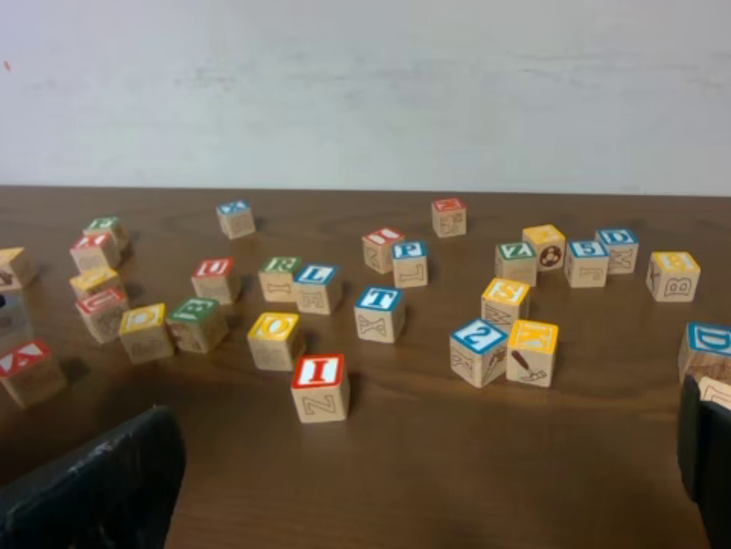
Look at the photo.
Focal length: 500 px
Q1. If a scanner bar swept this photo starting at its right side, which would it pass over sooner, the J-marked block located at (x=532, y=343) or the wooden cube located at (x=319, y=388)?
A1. the J-marked block

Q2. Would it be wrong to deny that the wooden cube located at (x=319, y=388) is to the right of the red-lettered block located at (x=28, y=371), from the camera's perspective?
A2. yes

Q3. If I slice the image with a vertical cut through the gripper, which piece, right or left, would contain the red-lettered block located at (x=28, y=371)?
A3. left

